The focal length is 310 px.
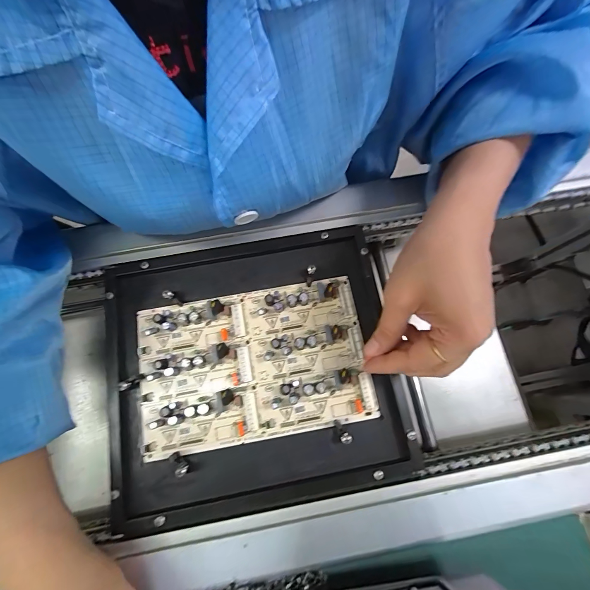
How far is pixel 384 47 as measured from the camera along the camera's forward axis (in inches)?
7.35

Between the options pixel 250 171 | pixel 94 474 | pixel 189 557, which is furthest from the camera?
pixel 94 474

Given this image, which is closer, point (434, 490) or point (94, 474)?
point (434, 490)

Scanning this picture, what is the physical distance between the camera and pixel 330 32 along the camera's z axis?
0.178 m

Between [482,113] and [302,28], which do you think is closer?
[302,28]

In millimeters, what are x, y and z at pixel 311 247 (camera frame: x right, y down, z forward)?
(17, -49, 314)

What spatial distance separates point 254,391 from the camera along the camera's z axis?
0.924 feet

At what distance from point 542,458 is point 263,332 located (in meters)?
0.270

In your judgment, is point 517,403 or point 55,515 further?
point 517,403

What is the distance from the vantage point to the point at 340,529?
0.255 meters

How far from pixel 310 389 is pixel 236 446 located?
0.082m

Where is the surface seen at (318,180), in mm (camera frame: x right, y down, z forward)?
(20, -95, 253)

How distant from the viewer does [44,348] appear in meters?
0.247

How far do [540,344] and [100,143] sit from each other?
139.8cm

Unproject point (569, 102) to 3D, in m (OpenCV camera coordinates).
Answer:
(0.173, -0.121, 0.193)

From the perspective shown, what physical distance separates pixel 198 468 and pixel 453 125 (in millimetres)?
349

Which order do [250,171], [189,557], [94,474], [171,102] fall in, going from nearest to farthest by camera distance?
1. [171,102]
2. [250,171]
3. [189,557]
4. [94,474]

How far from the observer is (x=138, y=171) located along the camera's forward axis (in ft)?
0.665

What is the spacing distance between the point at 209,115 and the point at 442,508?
33.9 centimetres

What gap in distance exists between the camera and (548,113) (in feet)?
0.658

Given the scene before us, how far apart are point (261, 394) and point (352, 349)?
0.311ft

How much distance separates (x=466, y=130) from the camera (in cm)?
22.5

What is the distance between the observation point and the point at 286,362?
0.953 ft
